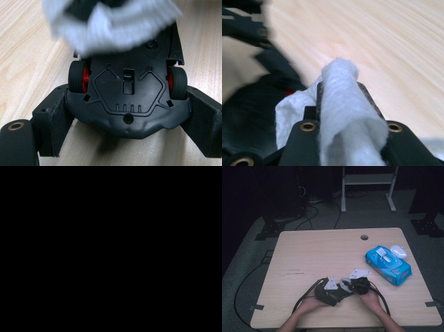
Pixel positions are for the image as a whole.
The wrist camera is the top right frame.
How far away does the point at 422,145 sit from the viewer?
2.54 inches

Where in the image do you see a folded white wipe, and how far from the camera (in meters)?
(344,126), 0.067 meters

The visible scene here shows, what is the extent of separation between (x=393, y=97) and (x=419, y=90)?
26 mm

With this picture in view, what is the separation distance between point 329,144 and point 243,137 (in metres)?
0.059

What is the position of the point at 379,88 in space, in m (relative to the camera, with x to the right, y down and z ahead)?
(0.040, 0.005, 0.174)

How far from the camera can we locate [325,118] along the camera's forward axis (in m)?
0.074

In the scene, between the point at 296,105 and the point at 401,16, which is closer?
the point at 296,105

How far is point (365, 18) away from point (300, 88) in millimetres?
145

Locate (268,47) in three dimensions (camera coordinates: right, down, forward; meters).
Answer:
(-0.042, -0.024, 0.126)

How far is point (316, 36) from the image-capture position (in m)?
0.206

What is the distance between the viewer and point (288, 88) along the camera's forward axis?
0.125m

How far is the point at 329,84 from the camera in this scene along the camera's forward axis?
8.6cm

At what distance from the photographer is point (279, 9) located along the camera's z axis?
0.747 feet

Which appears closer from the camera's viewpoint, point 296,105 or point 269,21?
point 296,105

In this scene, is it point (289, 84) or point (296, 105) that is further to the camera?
point (289, 84)

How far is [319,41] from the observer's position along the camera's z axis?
0.201 metres

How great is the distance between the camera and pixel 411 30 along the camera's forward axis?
22.8 centimetres

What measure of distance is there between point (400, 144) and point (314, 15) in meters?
0.195
